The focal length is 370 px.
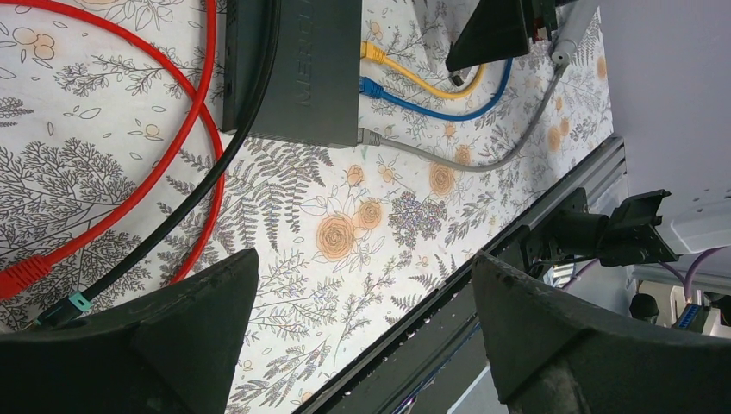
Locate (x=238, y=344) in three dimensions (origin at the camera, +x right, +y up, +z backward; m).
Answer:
(-0.045, -0.046, -0.128)

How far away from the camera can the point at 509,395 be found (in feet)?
0.356

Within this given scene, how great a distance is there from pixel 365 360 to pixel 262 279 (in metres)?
0.137

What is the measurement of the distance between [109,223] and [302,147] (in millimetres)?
142

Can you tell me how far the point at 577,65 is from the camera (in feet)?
1.944

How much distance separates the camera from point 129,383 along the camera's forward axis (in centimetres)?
6.9

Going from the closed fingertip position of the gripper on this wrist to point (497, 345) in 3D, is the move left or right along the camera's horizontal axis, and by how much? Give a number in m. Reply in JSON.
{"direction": "right", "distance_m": 0.043}

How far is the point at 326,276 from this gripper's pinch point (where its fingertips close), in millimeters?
178

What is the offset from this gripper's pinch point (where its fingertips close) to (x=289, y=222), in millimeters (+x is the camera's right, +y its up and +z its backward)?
(-60, 10, -146)

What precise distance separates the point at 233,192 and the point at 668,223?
458 mm

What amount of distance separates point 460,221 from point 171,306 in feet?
1.230

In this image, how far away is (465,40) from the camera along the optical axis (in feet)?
1.144

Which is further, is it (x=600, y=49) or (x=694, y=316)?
(x=694, y=316)

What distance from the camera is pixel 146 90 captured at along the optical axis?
0.230 metres

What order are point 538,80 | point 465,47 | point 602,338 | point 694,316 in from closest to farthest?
point 602,338, point 465,47, point 538,80, point 694,316

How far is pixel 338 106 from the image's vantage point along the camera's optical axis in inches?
11.33

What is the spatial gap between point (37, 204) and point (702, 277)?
99.7 centimetres

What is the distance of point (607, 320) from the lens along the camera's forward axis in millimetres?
79

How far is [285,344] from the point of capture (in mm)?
299

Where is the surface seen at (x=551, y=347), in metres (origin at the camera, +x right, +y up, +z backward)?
(0.042, -0.031, -0.083)

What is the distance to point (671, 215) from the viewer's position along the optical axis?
411 mm

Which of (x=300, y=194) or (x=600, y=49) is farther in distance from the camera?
(x=600, y=49)

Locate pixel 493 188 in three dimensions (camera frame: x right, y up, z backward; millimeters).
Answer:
(159, 28, -465)

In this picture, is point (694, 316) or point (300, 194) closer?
point (300, 194)

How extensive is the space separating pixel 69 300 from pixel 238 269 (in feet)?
0.466

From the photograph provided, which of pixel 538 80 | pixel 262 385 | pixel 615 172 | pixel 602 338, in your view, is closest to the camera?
pixel 602 338

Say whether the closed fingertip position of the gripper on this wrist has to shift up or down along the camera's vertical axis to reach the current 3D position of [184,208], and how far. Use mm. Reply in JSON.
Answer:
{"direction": "up", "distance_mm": 20}
